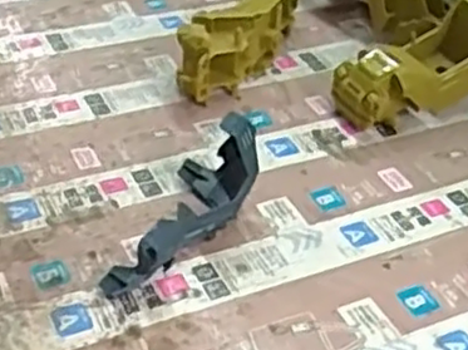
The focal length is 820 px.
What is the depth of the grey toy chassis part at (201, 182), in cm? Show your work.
Endpoints: (240, 114), (110, 299)
Actual size ≈ 13.5 cm
Size in the image = √((240 - 110)² + (299 - 114)²) = 226 px
Depth = focal length · actual size / size in the image = 820 · 13.5 / 226 = 49.0 cm
